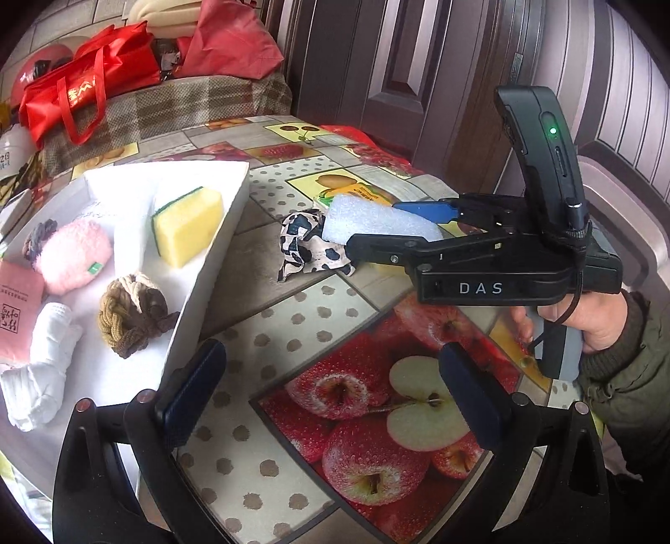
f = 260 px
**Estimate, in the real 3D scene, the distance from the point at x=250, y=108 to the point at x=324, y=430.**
73.2 centimetres

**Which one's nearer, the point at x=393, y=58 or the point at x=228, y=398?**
The point at x=228, y=398

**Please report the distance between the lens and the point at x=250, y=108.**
57.1 centimetres

